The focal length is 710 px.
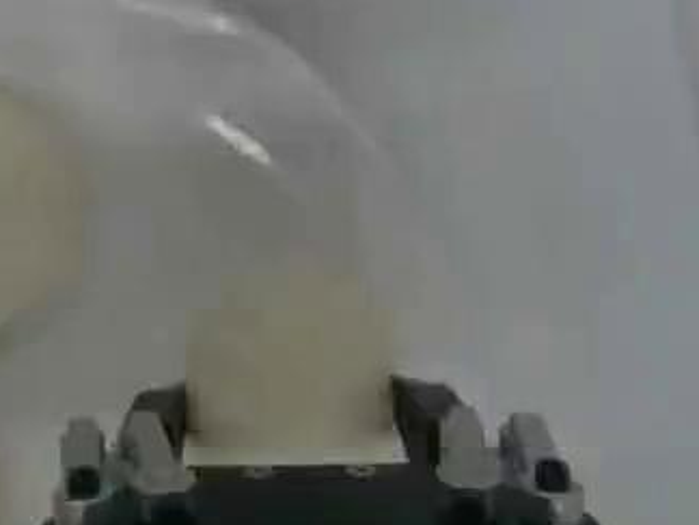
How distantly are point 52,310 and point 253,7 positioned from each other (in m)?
0.137

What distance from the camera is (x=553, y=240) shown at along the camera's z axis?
1.041ft

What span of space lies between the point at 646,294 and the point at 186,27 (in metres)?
0.234

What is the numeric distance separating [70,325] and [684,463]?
27.5 cm

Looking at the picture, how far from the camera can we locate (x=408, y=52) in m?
0.294

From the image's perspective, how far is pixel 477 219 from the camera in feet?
0.991

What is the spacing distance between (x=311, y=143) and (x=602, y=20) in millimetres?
169

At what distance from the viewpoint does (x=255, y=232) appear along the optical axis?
254mm

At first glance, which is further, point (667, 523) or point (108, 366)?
point (667, 523)

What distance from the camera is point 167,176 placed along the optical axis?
241 mm

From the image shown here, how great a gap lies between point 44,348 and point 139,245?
0.154 feet

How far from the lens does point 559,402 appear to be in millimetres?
313

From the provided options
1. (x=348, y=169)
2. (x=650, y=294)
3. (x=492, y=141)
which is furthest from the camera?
(x=650, y=294)

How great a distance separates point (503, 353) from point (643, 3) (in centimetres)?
18.4

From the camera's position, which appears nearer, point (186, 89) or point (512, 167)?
point (186, 89)

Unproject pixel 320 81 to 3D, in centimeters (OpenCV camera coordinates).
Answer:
(-1.1, -6.6, 25.3)

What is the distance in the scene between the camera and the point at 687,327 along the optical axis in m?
0.345

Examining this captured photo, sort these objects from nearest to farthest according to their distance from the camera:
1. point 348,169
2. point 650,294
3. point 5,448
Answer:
point 5,448
point 348,169
point 650,294

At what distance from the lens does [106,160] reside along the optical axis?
9.18 inches

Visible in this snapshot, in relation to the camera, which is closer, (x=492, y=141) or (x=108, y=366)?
(x=108, y=366)

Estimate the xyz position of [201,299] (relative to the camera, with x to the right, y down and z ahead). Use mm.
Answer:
(-53, 13, 247)

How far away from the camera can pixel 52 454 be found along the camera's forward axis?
22.5 centimetres

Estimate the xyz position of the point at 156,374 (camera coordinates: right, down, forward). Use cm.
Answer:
(-6.8, 3.9, 24.0)
